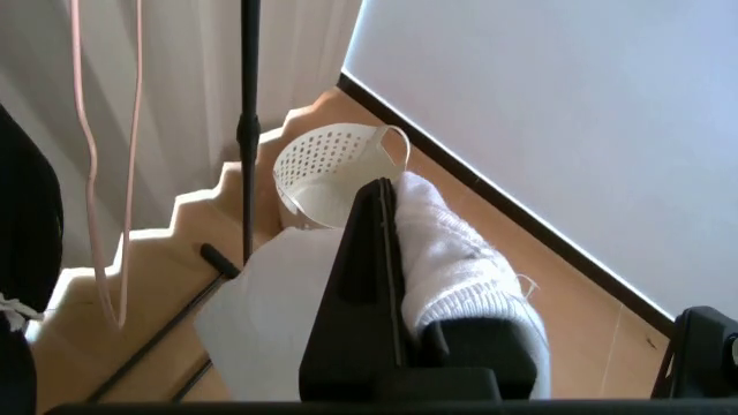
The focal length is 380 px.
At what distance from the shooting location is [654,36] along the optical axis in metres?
1.039

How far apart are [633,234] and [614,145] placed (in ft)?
1.323

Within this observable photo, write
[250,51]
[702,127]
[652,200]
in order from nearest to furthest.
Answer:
1. [250,51]
2. [702,127]
3. [652,200]

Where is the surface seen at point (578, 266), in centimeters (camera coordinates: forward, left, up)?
(166.8, -94.4, -26.5)

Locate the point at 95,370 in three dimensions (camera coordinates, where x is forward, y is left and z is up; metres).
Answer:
(1.037, 0.749, -0.453)

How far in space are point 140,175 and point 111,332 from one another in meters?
0.471

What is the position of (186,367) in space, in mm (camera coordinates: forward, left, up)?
(1100, 526, -469)

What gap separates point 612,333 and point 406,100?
132.1 cm

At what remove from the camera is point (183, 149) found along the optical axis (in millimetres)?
1155

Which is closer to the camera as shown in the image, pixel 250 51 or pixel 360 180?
pixel 250 51

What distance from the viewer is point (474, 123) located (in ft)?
5.042

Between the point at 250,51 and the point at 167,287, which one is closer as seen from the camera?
the point at 250,51

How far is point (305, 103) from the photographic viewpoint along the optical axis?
1.632 metres

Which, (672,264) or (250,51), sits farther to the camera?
(672,264)

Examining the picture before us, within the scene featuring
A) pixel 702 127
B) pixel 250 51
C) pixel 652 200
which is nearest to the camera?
pixel 250 51

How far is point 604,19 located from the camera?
1.078 meters

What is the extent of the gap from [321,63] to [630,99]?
42.90 inches

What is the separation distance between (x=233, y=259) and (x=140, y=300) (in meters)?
0.297

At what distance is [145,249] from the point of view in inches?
48.34

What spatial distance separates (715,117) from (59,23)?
1568 millimetres

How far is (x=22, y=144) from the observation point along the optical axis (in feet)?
1.446

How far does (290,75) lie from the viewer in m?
1.369

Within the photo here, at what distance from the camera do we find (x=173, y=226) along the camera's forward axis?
4.227 ft
